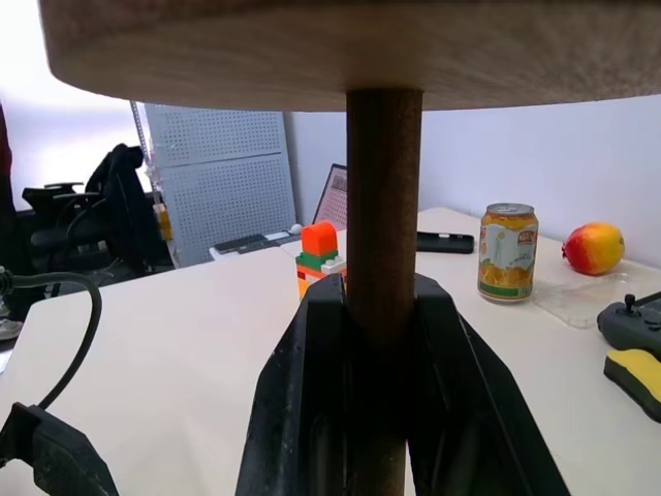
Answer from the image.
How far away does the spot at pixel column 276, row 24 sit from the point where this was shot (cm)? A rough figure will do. 4
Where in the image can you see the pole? column 384, row 206
